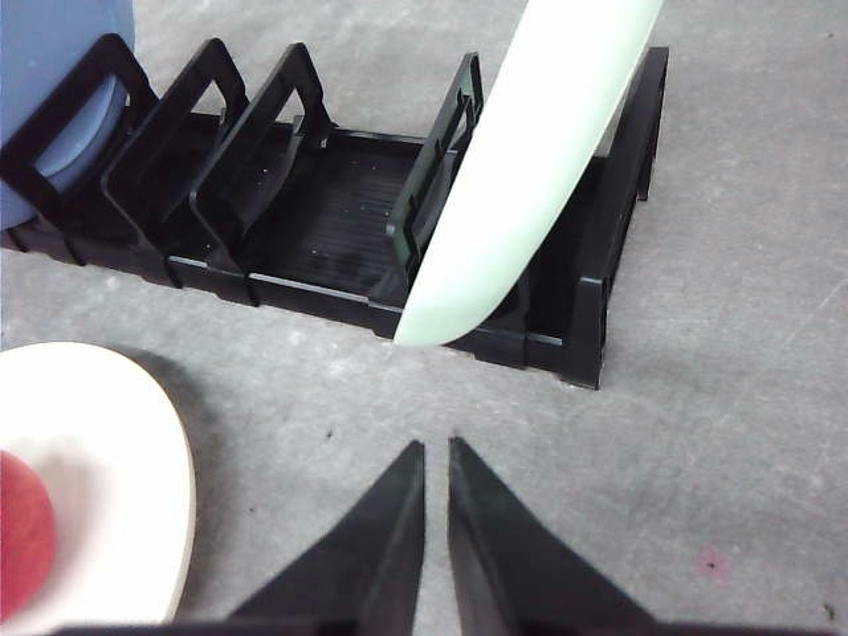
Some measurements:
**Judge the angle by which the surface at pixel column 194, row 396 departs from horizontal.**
0°.

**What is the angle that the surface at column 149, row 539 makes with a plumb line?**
69°.

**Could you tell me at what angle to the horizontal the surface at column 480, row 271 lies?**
86°.

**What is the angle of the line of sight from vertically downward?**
34°.

